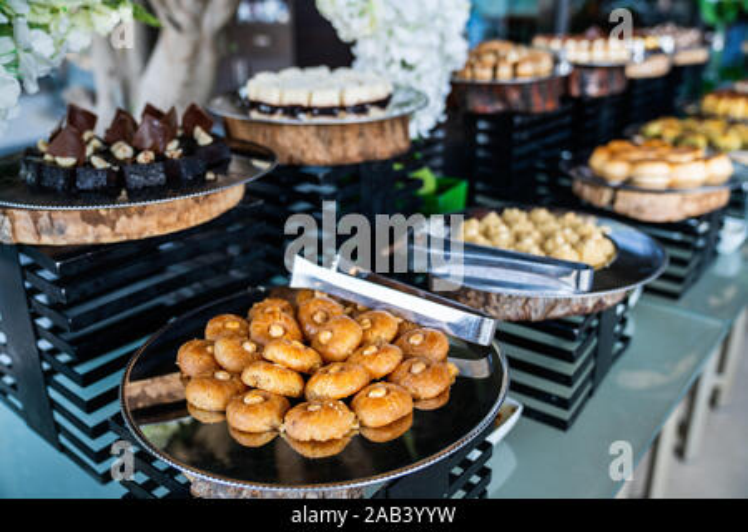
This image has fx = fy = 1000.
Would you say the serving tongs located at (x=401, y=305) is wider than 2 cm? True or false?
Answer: true
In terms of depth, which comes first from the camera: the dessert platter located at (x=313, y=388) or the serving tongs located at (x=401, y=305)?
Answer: the dessert platter
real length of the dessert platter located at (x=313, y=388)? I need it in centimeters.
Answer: 34.1 cm
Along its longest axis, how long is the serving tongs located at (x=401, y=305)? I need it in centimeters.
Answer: 22.4 cm
